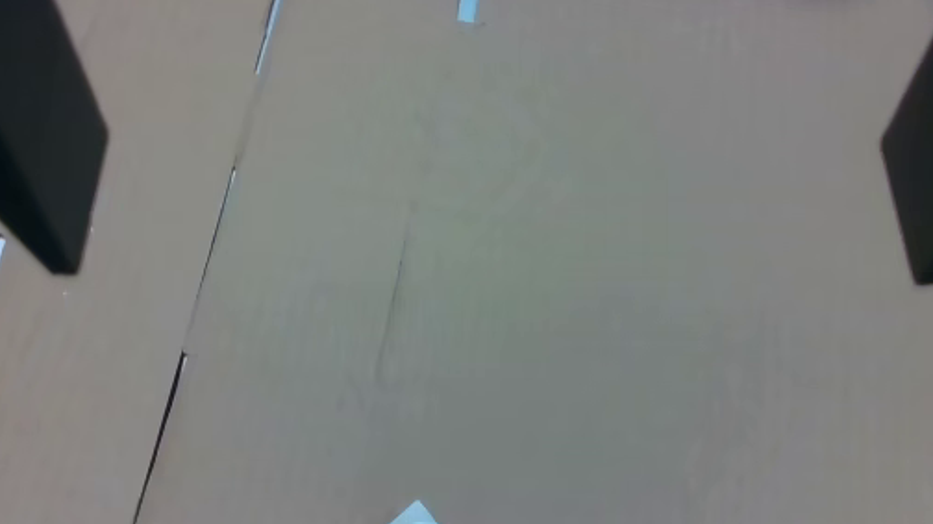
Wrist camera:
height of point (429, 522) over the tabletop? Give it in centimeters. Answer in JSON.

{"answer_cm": 1.8}

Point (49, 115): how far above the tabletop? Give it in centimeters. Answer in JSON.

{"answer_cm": 30.9}

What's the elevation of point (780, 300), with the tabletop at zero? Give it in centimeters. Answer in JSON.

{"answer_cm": 0.0}

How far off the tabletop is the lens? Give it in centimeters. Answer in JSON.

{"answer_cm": 39.7}

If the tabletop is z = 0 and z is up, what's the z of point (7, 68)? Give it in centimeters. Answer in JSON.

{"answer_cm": 31.8}

